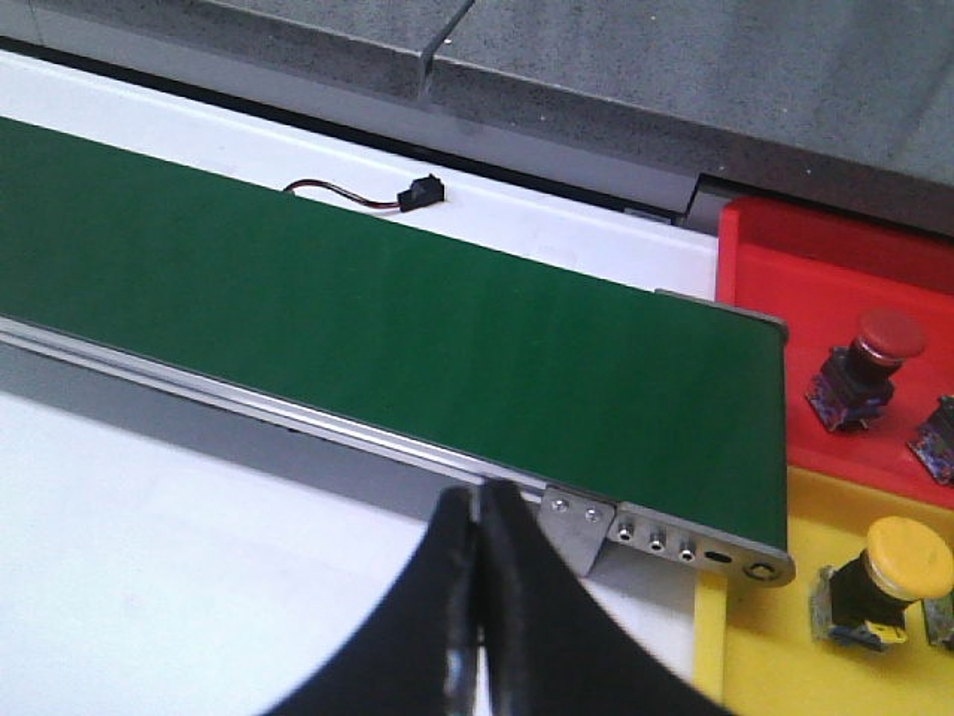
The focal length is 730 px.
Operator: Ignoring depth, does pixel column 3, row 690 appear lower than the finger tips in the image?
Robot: Yes
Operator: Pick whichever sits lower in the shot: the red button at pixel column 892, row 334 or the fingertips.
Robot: The fingertips
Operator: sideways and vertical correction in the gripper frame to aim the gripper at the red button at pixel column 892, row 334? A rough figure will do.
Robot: 23 centimetres right / 7 centimetres down
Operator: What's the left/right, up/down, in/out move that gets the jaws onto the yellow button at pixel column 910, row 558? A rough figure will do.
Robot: 19 centimetres right / 13 centimetres down / 17 centimetres forward
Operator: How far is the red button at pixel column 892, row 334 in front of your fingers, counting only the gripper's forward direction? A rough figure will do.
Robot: Around 30 centimetres
